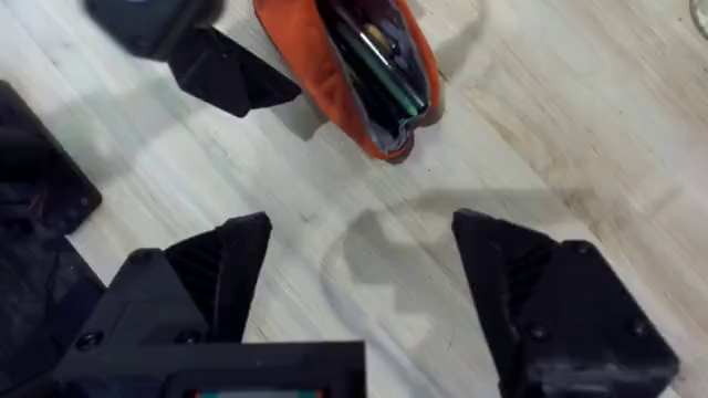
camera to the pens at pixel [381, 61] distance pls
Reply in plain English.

From where the picture was taken, the pens at pixel [381, 61] is about 37.7 centimetres away.

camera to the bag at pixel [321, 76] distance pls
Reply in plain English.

From where the picture was taken, the bag at pixel [321, 76] is about 36.0 centimetres away.

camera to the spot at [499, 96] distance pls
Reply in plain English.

From where the picture was taken, the spot at [499, 96] is about 40.8 centimetres away.

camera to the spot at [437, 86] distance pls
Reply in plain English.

From where the picture was taken, the spot at [437, 86] is about 37.9 centimetres away.

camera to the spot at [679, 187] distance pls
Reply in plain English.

From where the picture was taken, the spot at [679, 187] is about 38.5 centimetres away.

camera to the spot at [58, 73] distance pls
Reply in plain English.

From where the picture was taken, the spot at [58, 73] is about 48.3 centimetres away.

